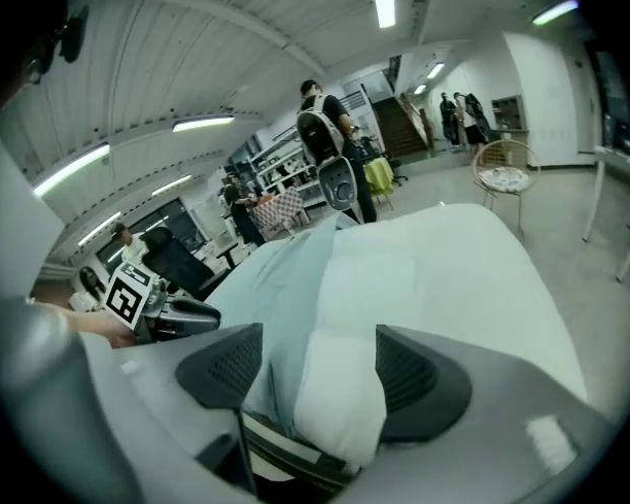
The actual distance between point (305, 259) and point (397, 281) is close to 156 mm.
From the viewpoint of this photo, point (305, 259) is 275 mm away.
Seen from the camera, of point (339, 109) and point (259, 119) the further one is point (259, 119).
